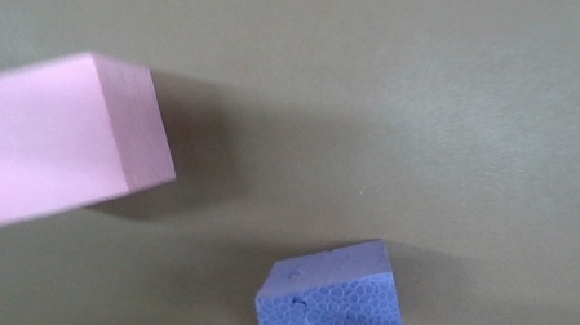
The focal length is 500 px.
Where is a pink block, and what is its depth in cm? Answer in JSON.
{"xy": [61, 136], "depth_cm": 20.2}
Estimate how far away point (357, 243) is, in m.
0.267
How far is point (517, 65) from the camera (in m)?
0.259
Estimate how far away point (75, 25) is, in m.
0.257
